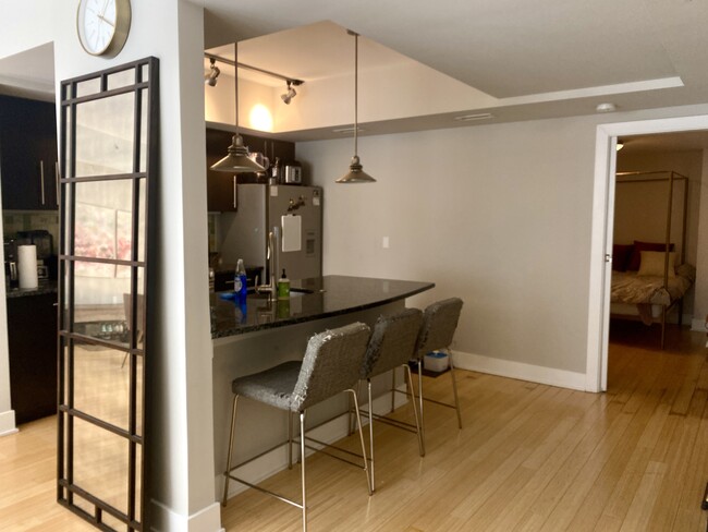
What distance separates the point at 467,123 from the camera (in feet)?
16.2

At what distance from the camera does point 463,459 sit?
3.29 m

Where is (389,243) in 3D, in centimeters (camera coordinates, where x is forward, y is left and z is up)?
(564, -36, 23)

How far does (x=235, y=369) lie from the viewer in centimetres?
286

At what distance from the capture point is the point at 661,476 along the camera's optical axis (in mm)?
3057

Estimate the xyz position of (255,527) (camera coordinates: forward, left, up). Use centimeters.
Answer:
(256, 46, -121)

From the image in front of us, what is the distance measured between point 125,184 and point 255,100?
324cm

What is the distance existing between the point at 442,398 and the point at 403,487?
58.3 inches

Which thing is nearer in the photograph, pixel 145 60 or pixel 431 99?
pixel 145 60

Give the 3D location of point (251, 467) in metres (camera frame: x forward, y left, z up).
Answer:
(2.94, 0.55, -1.07)

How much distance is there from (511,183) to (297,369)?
113 inches

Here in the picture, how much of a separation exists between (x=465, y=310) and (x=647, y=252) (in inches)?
144

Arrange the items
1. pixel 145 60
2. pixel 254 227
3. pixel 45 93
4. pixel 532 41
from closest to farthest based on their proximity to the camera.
pixel 145 60, pixel 532 41, pixel 45 93, pixel 254 227

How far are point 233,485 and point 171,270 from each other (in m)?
1.23

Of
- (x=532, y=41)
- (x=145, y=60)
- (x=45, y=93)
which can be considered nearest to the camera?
(x=145, y=60)

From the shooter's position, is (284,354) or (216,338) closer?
(216,338)

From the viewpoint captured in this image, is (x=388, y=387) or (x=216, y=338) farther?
(x=388, y=387)

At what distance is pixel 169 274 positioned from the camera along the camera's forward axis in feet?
7.63

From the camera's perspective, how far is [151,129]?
2.27 metres

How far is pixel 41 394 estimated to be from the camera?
387 centimetres

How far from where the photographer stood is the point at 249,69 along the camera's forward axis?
4.83m

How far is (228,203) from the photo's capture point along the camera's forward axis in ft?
17.8

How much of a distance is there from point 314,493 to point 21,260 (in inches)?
104
